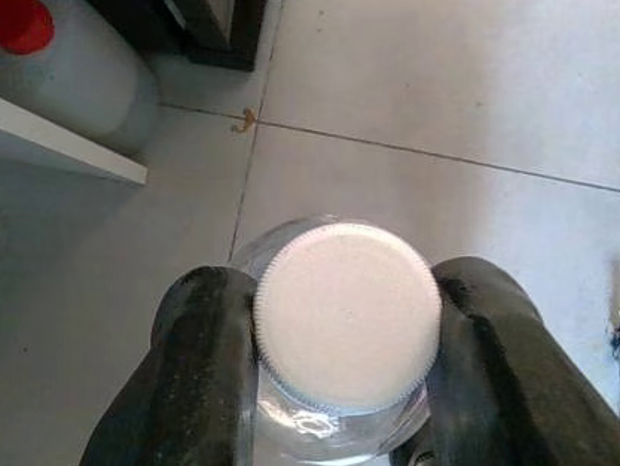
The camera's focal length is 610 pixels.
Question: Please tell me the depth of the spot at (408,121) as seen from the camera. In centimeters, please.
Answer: Depth: 63.2cm.

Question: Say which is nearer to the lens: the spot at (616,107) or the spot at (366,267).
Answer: The spot at (366,267) is nearer the lens.

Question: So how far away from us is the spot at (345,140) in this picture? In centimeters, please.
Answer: Estimated at 63.4cm.

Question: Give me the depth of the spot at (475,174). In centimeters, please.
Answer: Around 62.4cm.

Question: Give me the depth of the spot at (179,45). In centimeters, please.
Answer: Maybe 58.2cm.

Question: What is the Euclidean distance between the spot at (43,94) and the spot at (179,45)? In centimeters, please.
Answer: Somewhere around 17.4cm.

